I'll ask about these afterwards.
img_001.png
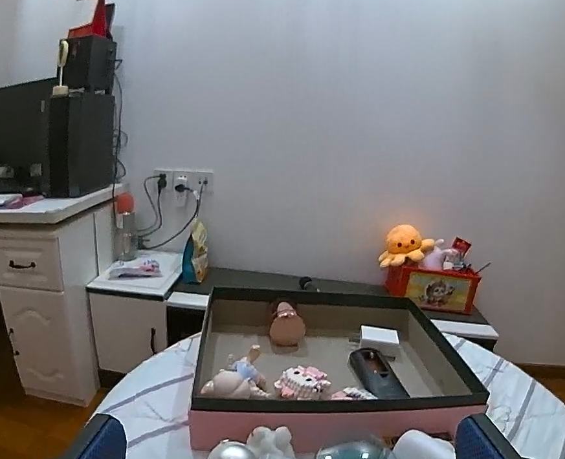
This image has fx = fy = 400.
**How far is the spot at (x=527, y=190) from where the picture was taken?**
Looks like 4.9 ft.

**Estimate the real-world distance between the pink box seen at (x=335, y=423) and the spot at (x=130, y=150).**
Best guess: 4.9 ft.

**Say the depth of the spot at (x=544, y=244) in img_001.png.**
Roughly 5.0 ft.

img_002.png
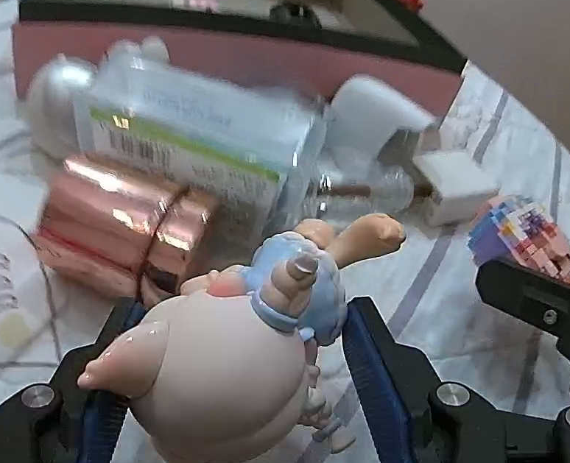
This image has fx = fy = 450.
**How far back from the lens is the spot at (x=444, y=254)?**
It's 0.7 ft away.

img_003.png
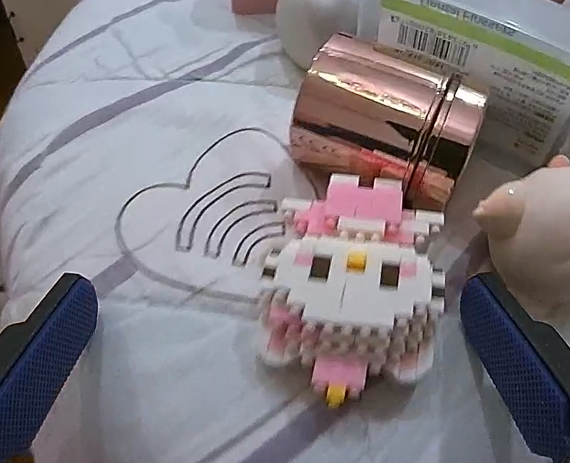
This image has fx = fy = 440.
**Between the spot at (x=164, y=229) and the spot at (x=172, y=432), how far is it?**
Looks like 0.2 ft.

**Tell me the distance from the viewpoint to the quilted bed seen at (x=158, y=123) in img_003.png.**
The depth is 0.5 ft.

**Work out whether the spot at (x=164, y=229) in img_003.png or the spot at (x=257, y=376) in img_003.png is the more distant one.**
The spot at (x=164, y=229) in img_003.png is further away.

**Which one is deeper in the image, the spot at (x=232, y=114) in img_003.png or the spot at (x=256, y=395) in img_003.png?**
It would be the spot at (x=232, y=114) in img_003.png.

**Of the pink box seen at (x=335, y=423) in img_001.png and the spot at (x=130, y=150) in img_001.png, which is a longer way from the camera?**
The spot at (x=130, y=150) in img_001.png, it's more distant.

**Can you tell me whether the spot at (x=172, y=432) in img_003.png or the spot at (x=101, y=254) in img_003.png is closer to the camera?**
Going with the spot at (x=172, y=432) in img_003.png.

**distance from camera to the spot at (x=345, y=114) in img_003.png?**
The spot at (x=345, y=114) in img_003.png sits about 0.4 ft away.

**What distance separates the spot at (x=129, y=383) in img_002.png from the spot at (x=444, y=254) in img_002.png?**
Close to 0.6 ft.

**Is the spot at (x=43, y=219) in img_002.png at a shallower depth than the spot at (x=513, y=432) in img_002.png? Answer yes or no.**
No.

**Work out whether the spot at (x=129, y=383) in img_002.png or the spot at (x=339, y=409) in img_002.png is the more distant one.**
Farther: the spot at (x=339, y=409) in img_002.png

